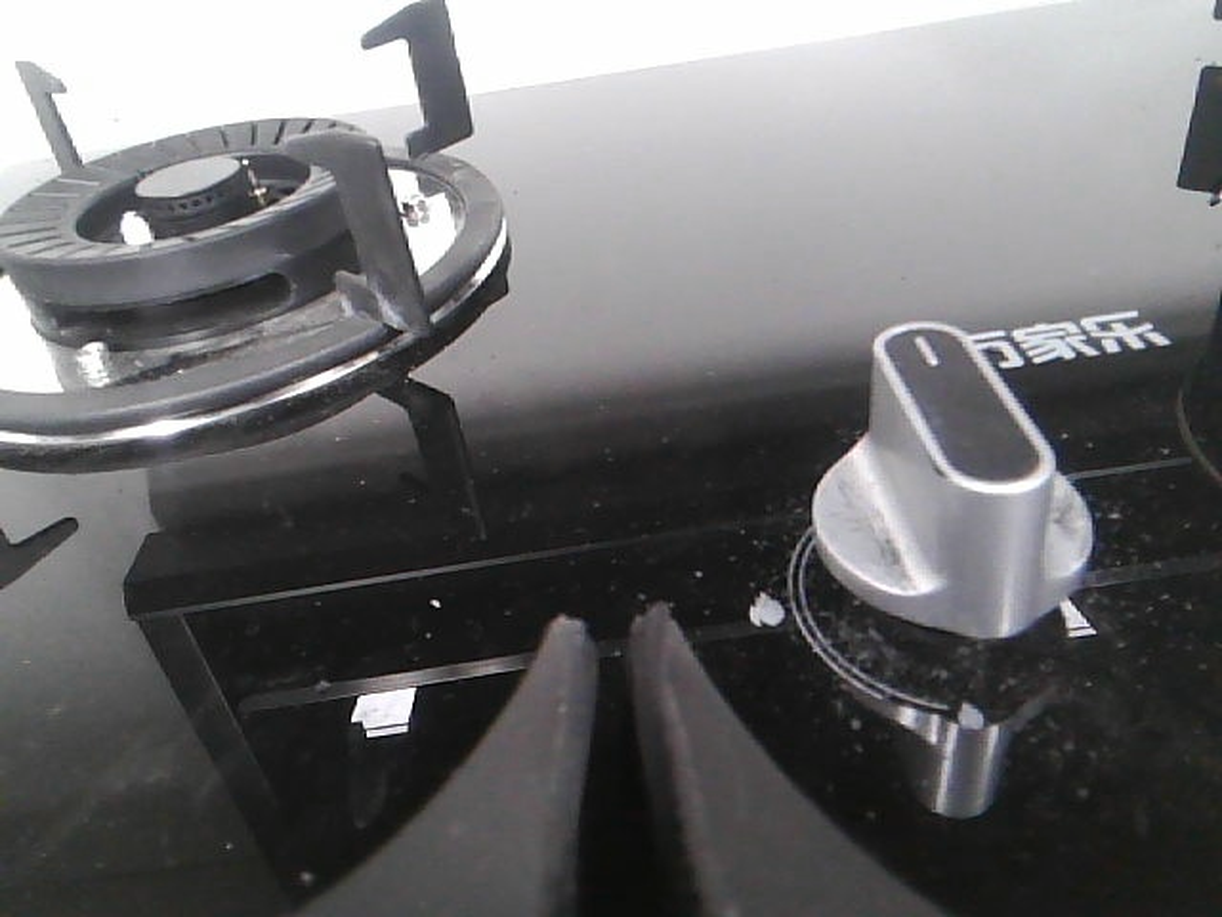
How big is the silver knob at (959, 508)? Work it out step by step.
Physical span ~ 3.8 cm
Endpoints: (914, 621), (1008, 387)
Span in the image = sqrt((1008 - 914)**2 + (621 - 387)**2) = 252 px
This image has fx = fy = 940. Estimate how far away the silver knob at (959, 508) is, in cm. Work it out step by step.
Depth = focal length * physical span / span in the image = 940 * 3.8 / 252 = 14.2 cm
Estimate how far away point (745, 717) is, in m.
0.147
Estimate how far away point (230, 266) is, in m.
0.280
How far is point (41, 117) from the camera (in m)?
0.399
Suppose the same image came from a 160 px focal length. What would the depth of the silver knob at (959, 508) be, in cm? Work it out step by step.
Depth = focal length * physical span / span in the image = 160 * 3.8 / 252 = 2.4 cm
